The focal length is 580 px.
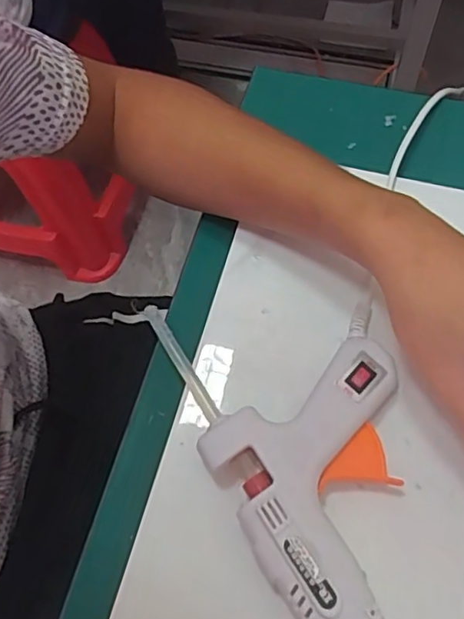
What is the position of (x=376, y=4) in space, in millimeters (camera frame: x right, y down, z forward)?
(377, -800, 1389)

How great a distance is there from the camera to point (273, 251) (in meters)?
0.366

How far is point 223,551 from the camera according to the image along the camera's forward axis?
311 mm

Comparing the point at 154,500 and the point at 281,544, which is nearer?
the point at 281,544

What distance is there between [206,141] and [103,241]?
0.885 metres

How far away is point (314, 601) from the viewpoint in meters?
0.274

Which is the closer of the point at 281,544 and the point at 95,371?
the point at 281,544

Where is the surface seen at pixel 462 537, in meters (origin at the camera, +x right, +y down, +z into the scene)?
(0.114, 0.107, 0.301)

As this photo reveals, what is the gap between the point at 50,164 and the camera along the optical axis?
914 millimetres

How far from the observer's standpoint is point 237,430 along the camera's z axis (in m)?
0.305

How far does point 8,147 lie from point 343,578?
272 mm

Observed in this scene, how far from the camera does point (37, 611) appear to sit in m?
0.509

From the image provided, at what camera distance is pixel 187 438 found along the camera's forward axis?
32.3cm

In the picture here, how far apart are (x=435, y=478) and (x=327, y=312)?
0.103 m

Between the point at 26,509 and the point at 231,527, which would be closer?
the point at 231,527

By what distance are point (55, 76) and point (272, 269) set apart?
0.169 m

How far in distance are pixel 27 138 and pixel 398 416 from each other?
255mm

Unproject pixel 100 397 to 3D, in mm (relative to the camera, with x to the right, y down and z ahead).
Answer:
(-117, 72, 541)

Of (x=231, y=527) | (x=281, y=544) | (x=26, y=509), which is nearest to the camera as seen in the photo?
(x=281, y=544)

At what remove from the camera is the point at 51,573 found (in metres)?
0.520

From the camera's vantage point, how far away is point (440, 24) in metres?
1.590

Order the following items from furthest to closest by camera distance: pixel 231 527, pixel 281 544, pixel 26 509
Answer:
pixel 26 509, pixel 231 527, pixel 281 544

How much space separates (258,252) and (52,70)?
16.2 centimetres
